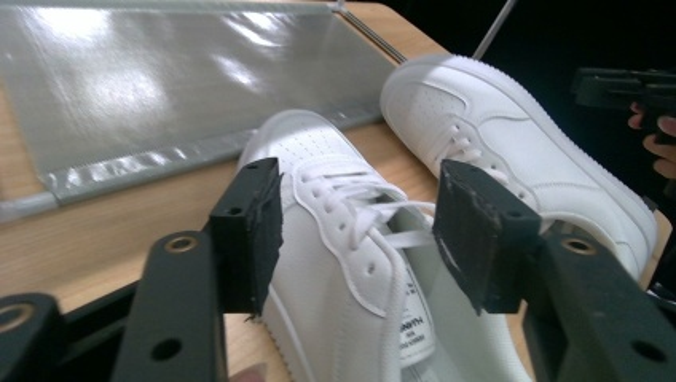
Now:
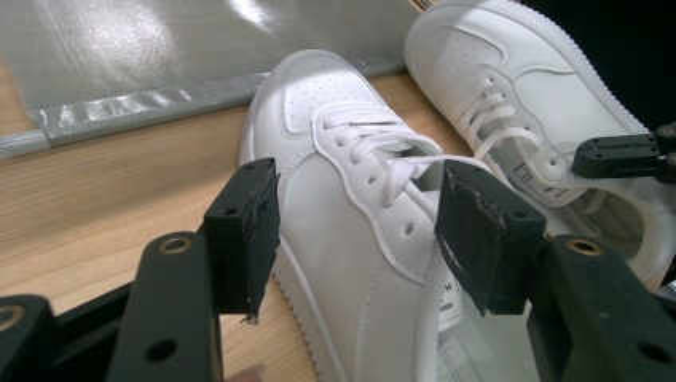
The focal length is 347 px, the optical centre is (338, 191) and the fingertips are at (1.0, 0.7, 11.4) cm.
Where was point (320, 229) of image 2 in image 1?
[299, 271]
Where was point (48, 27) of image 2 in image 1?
[60, 100]
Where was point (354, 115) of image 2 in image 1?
[330, 168]
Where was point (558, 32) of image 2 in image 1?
[512, 84]
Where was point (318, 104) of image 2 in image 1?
[297, 159]
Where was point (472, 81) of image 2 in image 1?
[441, 129]
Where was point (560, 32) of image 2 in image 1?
[514, 84]
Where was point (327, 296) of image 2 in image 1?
[307, 333]
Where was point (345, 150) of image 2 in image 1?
[320, 200]
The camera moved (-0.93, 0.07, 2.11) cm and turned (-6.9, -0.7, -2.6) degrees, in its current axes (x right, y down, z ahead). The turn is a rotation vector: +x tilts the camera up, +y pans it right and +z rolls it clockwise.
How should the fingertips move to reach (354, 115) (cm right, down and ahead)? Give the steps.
Same point in image 1: (330, 168)
Lens distortion: small
With the camera's turn undone = (330, 168) rotated by (6.9, 0.7, 2.6) degrees = (336, 125)
Shift in x = 336 - 354 = -18 px
Pixels from centre = 336 - 338 = -2 px
Depth = (focal length * move right - pixels from centre * move ahead) / shift = (347 * (-0.93) - (-2) * 2.11) / (-18) = (-322.71 - (-4.22)) / (-18) = -318.49 / (-18) = 17.7 cm
Right of the camera = (x - centre x) * depth / focal length = (354 - 338) * 17.7 / 347 = 0.8 cm
Down from the camera = (y - centre y) * depth / focal length = (115 - 191) * 17.7 / 347 = -3.9 cm
Offset = (right, down, depth) - fingertips = (0.8, -3.9, 17.7) - (1.0, 0.7, 11.4) = (-0.2, -4.6, 6.3) cm
Between the fingers? no
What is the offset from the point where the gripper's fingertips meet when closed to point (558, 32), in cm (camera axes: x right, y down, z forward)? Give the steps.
Same point in image 1: (512, 84)
Lens distortion: small
With the camera's turn undone = (512, 84) rotated by (6.9, 0.7, 2.6) degrees = (531, 44)
Shift in x = 531 - 558 = -27 px
Pixels from centre = 531 - 338 = 193 px
Depth = (focal length * move right - pixels from centre * move ahead) / shift = (347 * (-0.93) - 193 * 2.11) / (-27) = (-322.71 - 407.23) / (-27) = -729.94 / (-27) = 27.0 cm
Right of the camera: about 17.4 cm
Down from the camera: about -12.5 cm
Offset = (right, down, depth) - fingertips = (17.4, -12.5, 27.0) - (1.0, 0.7, 11.4) = (16.4, -13.2, 15.6) cm
Between the fingers? no
